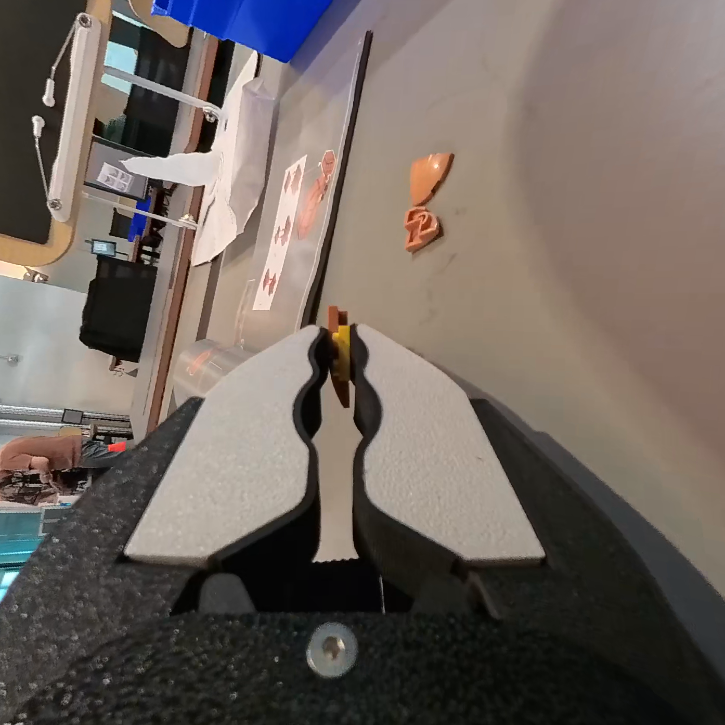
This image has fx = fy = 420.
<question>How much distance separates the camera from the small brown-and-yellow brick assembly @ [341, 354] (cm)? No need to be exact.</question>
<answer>Around 13 centimeters</answer>
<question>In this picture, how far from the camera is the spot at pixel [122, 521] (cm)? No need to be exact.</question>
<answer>Around 6 centimeters</answer>
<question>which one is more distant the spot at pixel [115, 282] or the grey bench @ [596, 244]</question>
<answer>The spot at pixel [115, 282]</answer>
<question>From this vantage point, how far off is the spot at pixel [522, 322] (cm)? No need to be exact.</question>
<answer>Around 12 centimeters</answer>
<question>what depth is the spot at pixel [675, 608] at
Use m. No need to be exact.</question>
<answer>Around 0.08 meters</answer>
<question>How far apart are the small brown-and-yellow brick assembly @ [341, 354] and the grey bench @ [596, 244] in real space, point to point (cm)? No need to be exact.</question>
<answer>Around 7 centimeters</answer>
